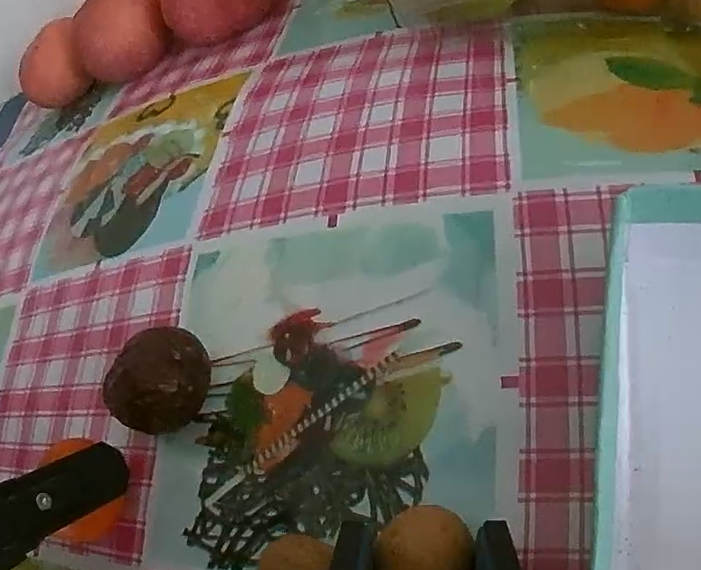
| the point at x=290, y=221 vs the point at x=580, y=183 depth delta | 0.039 m |
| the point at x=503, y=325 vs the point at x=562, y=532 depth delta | 0.034 m |
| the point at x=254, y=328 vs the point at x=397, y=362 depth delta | 0.026 m |
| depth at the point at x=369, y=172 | 0.202 m |
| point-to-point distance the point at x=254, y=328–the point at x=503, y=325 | 0.084 m |
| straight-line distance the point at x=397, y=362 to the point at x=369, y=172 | 0.076 m |
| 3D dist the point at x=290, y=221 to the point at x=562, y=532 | 0.141 m |
